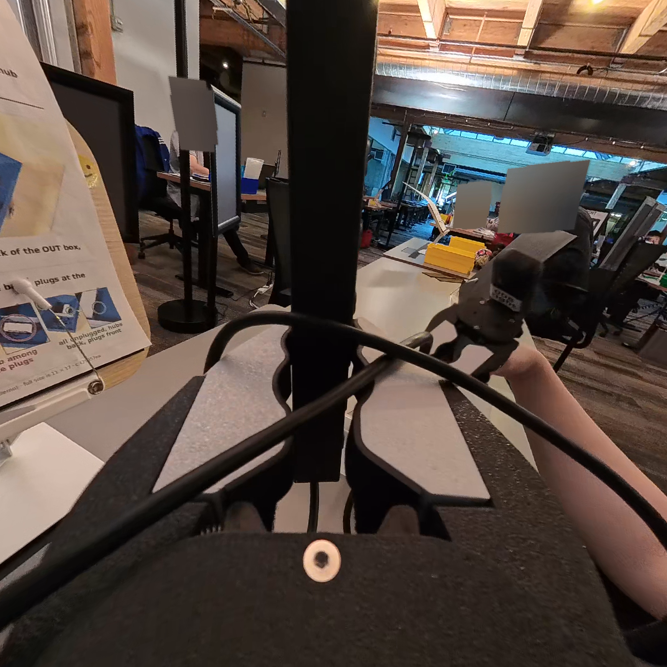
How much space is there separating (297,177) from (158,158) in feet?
12.16

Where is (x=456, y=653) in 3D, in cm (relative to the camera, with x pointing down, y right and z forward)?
(4.2, 1.6, 3.9)

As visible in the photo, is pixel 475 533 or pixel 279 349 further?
pixel 279 349

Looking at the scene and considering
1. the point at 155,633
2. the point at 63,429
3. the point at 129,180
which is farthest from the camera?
the point at 129,180

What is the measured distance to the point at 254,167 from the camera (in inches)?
86.68

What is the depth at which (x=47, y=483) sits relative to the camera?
0.30m

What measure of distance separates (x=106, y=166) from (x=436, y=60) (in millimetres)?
5919

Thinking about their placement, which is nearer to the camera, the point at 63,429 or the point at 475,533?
the point at 475,533

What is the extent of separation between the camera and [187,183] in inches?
66.07

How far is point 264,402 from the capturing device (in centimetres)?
8.3

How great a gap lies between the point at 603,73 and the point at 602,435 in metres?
6.26

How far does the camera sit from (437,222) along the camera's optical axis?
84.13 inches

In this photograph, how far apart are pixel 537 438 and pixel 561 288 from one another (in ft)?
5.92

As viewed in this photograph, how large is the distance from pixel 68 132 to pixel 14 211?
0.266 ft

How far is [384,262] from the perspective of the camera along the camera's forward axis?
1773mm

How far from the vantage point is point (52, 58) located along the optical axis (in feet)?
10.28

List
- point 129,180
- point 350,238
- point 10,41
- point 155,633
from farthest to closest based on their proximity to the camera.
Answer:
point 129,180 → point 10,41 → point 350,238 → point 155,633

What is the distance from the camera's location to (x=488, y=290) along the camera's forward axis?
0.40m

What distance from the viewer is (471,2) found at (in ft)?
14.40

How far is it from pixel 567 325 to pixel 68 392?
2.23 metres

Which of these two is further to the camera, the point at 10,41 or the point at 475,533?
the point at 10,41

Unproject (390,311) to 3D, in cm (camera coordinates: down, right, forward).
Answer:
(-7.3, 19.3, 106.6)

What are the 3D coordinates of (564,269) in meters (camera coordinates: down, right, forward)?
(-0.352, 1.284, 1.774)
